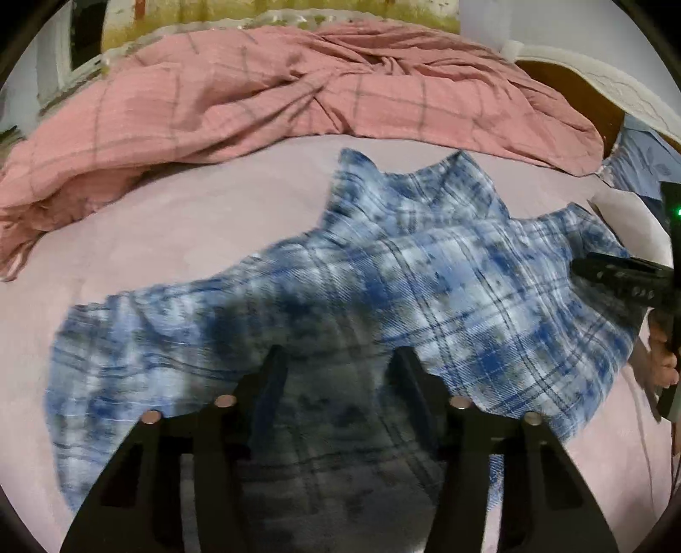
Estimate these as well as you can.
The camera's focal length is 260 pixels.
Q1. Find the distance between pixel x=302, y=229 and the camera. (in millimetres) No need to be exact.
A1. 210 millimetres

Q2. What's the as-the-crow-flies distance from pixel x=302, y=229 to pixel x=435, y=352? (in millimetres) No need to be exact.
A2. 141 millimetres

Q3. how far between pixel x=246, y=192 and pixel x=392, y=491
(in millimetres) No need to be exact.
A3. 276 millimetres

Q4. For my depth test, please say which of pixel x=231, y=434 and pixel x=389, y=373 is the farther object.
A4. pixel x=389, y=373

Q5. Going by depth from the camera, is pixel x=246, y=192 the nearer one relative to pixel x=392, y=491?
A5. no

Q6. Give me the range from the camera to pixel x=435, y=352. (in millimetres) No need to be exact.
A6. 125 millimetres

